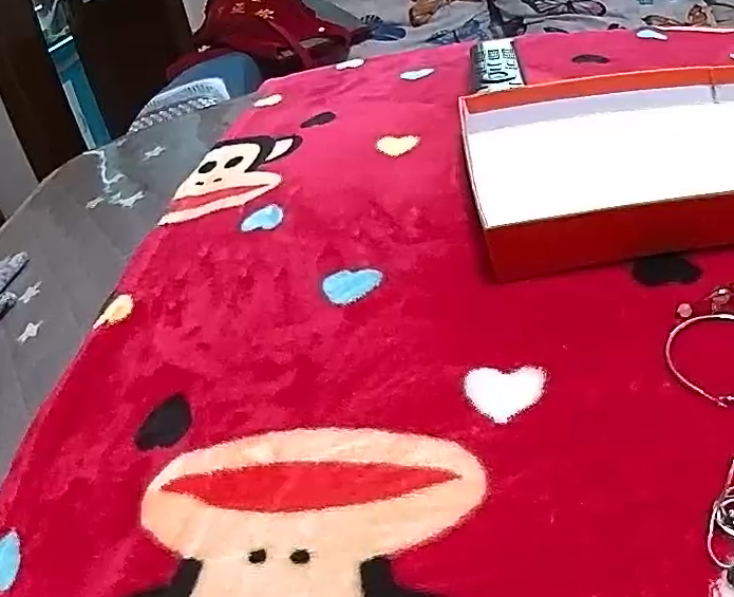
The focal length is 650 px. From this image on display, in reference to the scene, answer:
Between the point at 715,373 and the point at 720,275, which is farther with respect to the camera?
the point at 720,275

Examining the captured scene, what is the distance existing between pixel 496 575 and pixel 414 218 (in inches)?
9.02

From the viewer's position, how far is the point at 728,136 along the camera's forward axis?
366mm

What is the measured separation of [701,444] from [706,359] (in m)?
0.04

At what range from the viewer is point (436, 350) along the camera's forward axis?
272 millimetres

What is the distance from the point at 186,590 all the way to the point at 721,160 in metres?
0.36

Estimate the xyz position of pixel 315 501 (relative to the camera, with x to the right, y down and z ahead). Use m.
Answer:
(-0.020, 0.071, 0.225)

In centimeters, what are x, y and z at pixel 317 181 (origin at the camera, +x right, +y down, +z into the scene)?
(-3.6, -8.0, 44.3)

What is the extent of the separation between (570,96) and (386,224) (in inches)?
6.63

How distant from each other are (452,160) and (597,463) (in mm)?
260

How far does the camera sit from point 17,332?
435 mm

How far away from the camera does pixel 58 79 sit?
2457mm

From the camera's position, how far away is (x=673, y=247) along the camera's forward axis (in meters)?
0.28

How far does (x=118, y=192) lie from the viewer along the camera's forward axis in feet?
1.93

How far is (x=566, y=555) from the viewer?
7.04 inches

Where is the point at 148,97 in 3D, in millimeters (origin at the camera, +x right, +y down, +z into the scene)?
(-949, -869, 2572)

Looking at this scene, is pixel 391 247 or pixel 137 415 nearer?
pixel 137 415

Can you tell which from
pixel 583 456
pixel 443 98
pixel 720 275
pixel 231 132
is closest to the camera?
pixel 583 456

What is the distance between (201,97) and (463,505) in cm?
134.9

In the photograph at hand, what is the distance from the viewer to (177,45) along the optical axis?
203.6cm

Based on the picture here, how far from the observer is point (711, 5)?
153.7cm

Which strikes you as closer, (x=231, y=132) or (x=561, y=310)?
(x=561, y=310)

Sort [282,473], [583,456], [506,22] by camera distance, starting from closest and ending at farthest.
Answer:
[583,456], [282,473], [506,22]
